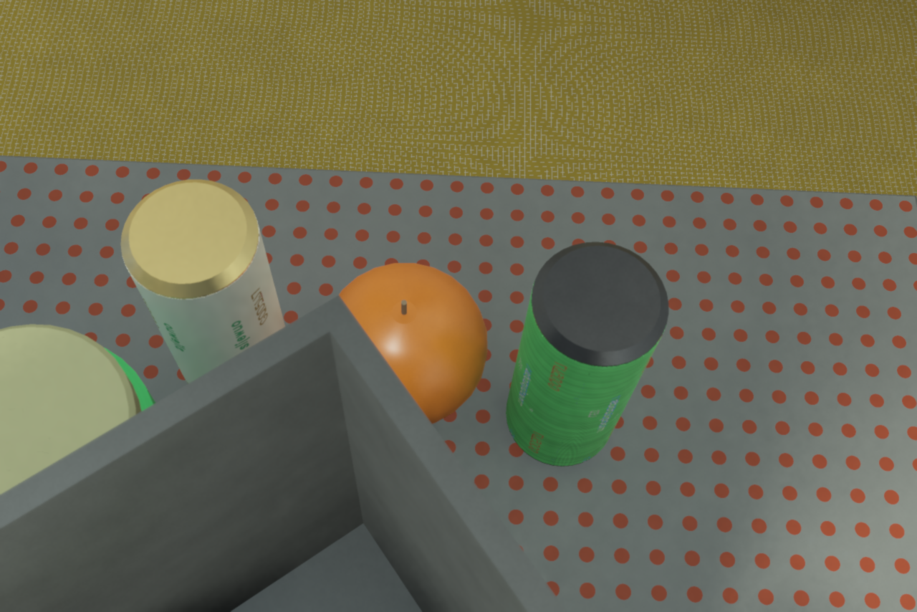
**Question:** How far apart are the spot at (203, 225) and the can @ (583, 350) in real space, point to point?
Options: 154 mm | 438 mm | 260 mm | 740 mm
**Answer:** 154 mm

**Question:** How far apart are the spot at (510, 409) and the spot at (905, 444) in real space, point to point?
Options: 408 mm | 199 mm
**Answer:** 199 mm

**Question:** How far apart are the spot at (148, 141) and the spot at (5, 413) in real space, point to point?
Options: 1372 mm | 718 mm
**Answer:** 1372 mm

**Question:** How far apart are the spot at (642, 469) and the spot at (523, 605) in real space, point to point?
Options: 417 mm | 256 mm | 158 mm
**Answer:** 256 mm

